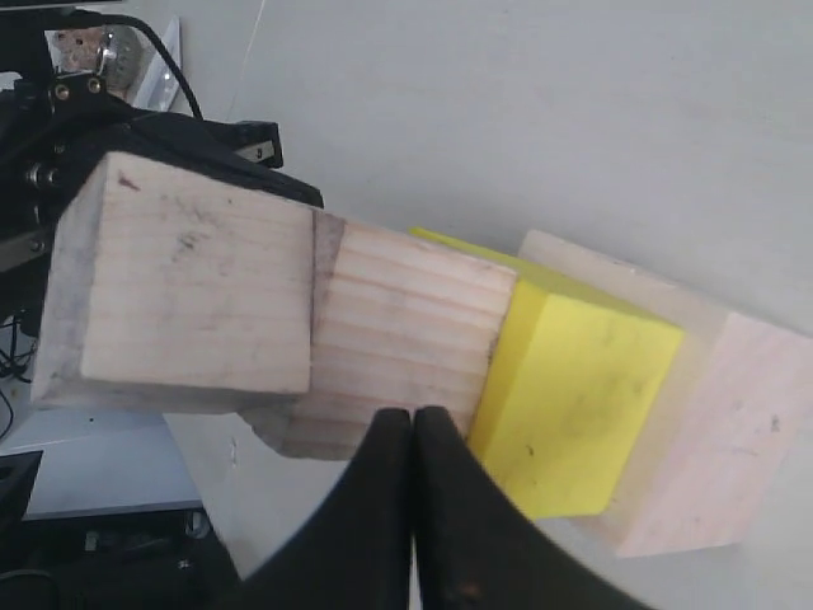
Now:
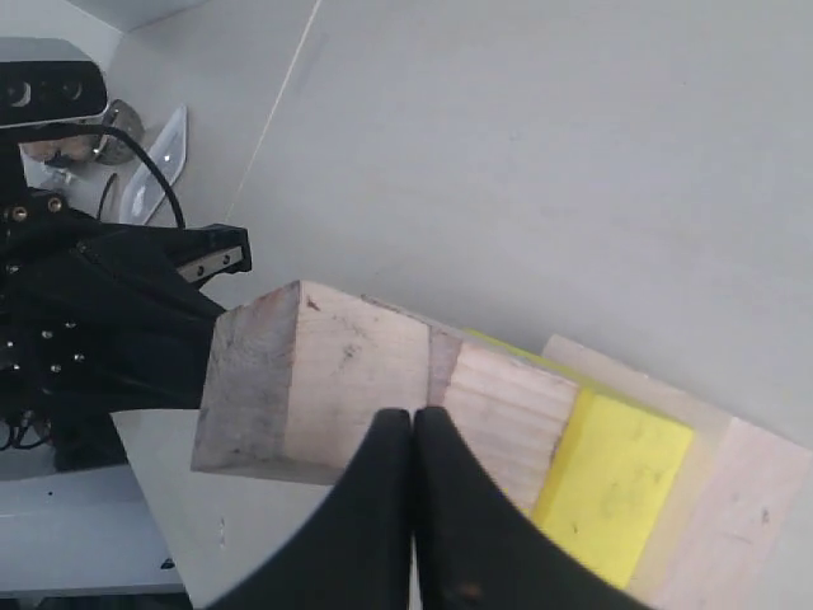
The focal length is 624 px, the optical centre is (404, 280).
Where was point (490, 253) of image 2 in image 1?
[482, 149]
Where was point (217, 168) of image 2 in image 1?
[211, 83]
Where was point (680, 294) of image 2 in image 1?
[688, 177]
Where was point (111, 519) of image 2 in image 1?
[150, 441]
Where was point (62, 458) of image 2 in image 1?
hidden
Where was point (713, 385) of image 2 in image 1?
[723, 280]
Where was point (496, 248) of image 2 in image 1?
[487, 143]
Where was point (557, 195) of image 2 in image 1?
[553, 75]
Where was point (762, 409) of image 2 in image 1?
[780, 305]
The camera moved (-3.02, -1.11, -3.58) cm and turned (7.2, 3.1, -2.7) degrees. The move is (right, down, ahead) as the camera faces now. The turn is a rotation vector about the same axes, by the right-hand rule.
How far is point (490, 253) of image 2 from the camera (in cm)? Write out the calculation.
In image 1: (482, 149)
Lens distortion: small
With the camera's turn undone = (482, 149) rotated by (-7.2, -3.1, 2.7) degrees = (451, 233)
Disparity in x = 451 - 490 = -39 px
Pixels from centre = 451 - 404 = 47 px
Depth = (focal length * move right - pixels from centre * move ahead) / disparity = (624 * (-3.02) - 47 * (-3.58)) / (-39) = (-1884.48 - (-168.26)) / (-39) = -1716.22 / (-39) = 44.0 cm
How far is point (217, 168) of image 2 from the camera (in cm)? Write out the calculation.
In image 1: (211, 83)
Lens distortion: small
With the camera's turn undone = (211, 83) rotated by (-7.2, -3.1, 2.7) degrees = (188, 154)
Disparity in x = 188 - 217 = -29 px
Pixels from centre = 188 - 404 = -216 px
Depth = (focal length * move right - pixels from centre * move ahead) / disparity = (624 * (-3.02) - (-216) * (-3.58)) / (-29) = (-1884.48 - 773.28) / (-29) = -2657.76 / (-29) = 91.6 cm
